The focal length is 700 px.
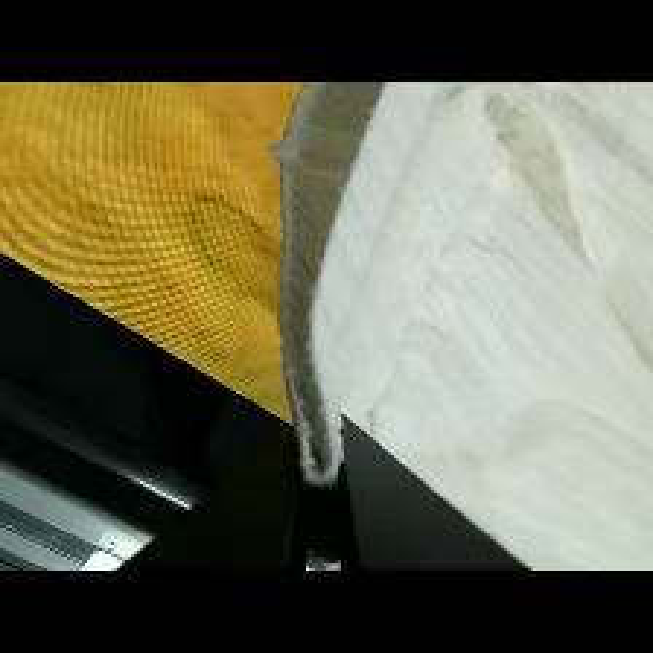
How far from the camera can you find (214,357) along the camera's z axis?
267 millimetres

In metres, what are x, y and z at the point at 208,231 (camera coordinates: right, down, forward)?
(-0.035, -0.039, 0.256)

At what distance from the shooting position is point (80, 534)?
27.4 cm

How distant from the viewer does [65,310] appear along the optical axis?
0.26 m

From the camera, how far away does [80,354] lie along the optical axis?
26.0 cm

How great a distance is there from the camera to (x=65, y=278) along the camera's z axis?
251mm

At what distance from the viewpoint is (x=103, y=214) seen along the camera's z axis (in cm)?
24.8

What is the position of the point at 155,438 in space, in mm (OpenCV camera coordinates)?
(-57, 39, 271)

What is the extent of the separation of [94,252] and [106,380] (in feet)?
0.16

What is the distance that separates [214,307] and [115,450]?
0.222 feet

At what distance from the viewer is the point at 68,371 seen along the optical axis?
0.854 feet

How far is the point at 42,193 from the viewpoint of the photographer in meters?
0.24

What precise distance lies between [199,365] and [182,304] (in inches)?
0.97

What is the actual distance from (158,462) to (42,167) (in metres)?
0.12

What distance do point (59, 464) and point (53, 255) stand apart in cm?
8.0

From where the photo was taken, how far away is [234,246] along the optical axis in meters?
0.26

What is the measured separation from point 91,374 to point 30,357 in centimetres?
2.3

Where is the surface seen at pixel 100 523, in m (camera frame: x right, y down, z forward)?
(-0.080, 0.073, 0.274)
